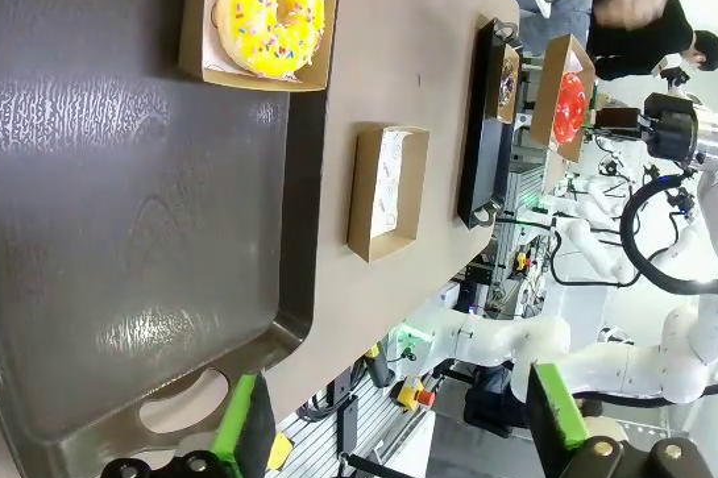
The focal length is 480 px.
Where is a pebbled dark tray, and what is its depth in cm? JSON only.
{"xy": [490, 46], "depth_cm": 80.0}
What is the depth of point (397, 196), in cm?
60.5
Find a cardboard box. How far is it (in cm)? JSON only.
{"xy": [567, 54], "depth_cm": 49.9}
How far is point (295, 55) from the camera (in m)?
0.30
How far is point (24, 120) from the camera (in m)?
0.17
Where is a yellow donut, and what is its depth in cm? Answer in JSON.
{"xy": [270, 0], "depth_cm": 26.6}
